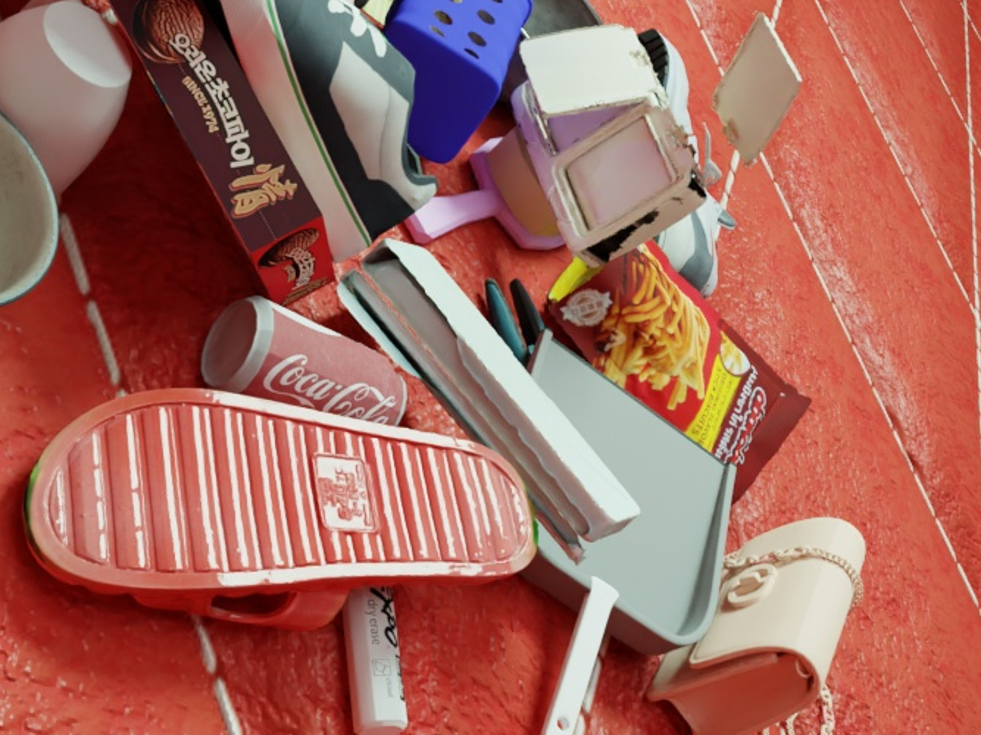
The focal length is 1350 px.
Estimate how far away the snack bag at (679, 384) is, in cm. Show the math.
Opposite edges: (572, 261), (777, 451)
True span across the view ~ 19.9 cm
Span in the image = sqrt((777 - 572)**2 + (451 - 261)**2) = 280 px
Distance = focal length * true span / span in the image = 1350 * 19.9 / 280 = 95.9 cm
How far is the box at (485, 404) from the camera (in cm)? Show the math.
Opposite edges: (365, 254), (618, 532)
True span across the view ~ 20.1 cm
Span in the image = sqrt((618 - 365)**2 + (532 - 254)**2) = 376 px
Distance = focal length * true span / span in the image = 1350 * 20.1 / 376 = 72.2 cm
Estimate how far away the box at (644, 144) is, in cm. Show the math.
Opposite edges: (513, 90), (799, 90)
True span across the view ~ 18.0 cm
Span in the image = 799 - 513 = 286 px
Distance = focal length * true span / span in the image = 1350 * 18.0 / 286 = 85.0 cm
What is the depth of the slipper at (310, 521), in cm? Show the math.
Opposite edges: (34, 466), (534, 556)
True span across the view ~ 23.3 cm
Span in the image = sqrt((534 - 34)**2 + (556 - 466)**2) = 508 px
Distance = focal length * true span / span in the image = 1350 * 23.3 / 508 = 61.9 cm
